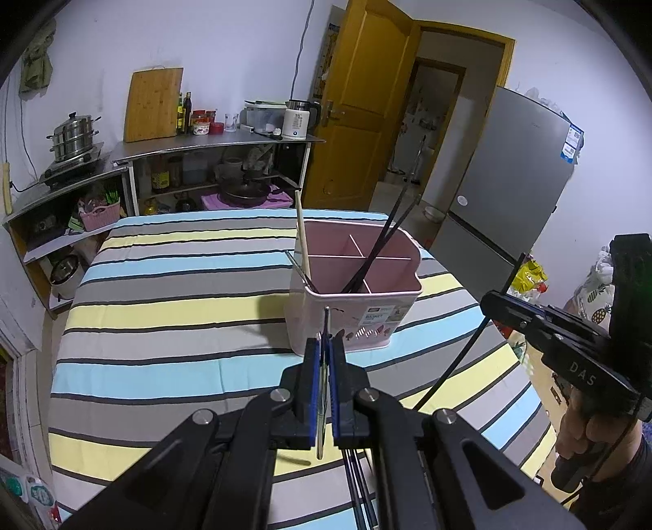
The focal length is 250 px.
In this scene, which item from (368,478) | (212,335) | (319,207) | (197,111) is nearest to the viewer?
(368,478)

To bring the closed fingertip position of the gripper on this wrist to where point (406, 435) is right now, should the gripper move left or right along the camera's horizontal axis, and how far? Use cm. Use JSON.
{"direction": "right", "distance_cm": 2.4}

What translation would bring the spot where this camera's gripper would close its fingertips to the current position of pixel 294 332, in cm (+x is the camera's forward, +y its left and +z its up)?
(17.3, 3.4, -2.9)

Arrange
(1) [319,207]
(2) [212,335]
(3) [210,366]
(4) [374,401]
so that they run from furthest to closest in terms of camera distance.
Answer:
(1) [319,207] > (2) [212,335] > (3) [210,366] > (4) [374,401]

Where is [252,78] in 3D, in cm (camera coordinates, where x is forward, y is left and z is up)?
(117.3, 44.7, 129.1)

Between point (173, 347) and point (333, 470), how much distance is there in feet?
0.769

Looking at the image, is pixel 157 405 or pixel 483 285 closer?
pixel 157 405

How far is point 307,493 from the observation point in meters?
0.182

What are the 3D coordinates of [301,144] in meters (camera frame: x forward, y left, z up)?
(1.402, 0.129, 0.844)

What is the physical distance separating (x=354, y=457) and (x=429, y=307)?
29.1cm

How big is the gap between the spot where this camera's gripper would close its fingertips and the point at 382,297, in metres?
0.150

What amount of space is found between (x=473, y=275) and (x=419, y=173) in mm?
2922

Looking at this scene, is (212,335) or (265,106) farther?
(265,106)

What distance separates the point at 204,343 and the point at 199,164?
138.3 centimetres

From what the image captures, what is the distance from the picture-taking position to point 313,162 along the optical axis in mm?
1540

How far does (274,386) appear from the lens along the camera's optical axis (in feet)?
0.875

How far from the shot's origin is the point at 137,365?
0.231 metres

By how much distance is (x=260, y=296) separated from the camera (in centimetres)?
36.5

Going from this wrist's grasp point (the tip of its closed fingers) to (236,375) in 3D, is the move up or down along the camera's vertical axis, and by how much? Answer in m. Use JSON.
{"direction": "down", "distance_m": 0.075}

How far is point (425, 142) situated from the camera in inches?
129.80

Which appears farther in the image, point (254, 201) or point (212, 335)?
point (254, 201)

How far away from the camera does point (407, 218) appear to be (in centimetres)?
252.9

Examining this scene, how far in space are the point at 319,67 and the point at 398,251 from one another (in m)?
1.857

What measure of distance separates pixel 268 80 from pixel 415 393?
5.966 feet

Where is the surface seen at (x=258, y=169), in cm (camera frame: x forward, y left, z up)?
(152.8, 43.0, 74.3)

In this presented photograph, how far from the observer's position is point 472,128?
6.776ft

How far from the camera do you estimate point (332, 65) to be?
3.641 feet
